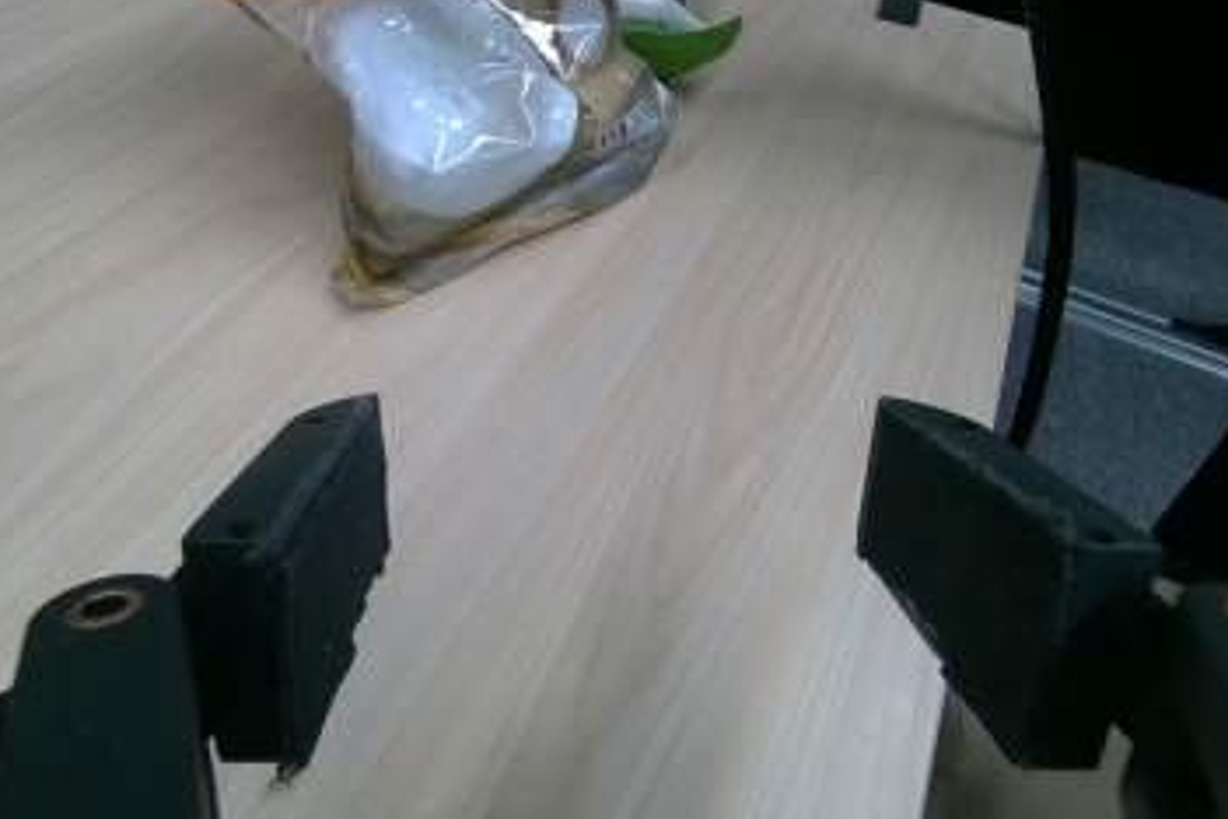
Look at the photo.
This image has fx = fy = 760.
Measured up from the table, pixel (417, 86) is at 5 centimetres.
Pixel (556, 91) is 4 centimetres above the table.
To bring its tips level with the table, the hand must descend 8 centimetres.
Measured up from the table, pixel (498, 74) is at 4 centimetres.
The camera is 18 centimetres above the table.
